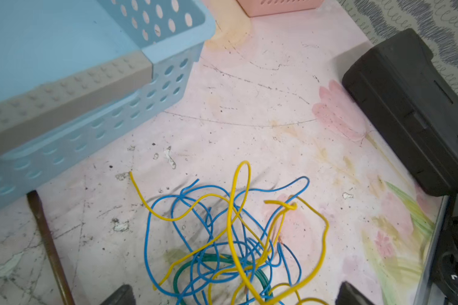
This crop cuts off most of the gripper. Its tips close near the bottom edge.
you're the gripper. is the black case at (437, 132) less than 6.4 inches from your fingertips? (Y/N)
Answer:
N
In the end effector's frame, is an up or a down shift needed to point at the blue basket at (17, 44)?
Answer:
up
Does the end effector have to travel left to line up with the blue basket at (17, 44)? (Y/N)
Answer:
Y
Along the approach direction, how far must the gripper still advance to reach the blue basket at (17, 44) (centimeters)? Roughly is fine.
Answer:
14
